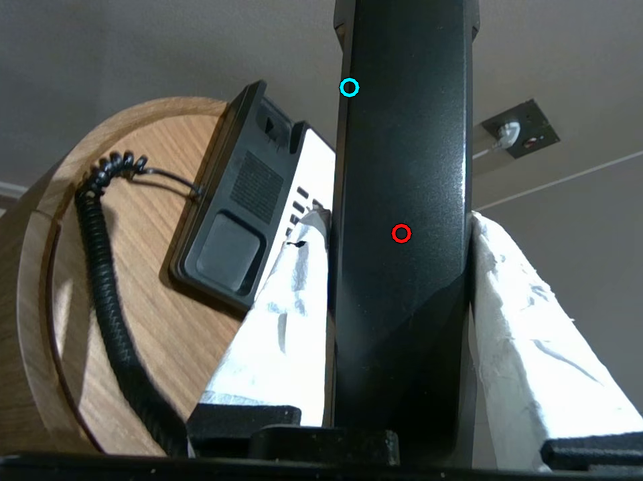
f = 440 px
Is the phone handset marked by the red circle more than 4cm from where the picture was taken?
yes

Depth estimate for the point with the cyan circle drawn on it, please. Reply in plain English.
10.7cm.

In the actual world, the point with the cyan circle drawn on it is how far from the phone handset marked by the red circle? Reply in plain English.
It's about 3.8cm.

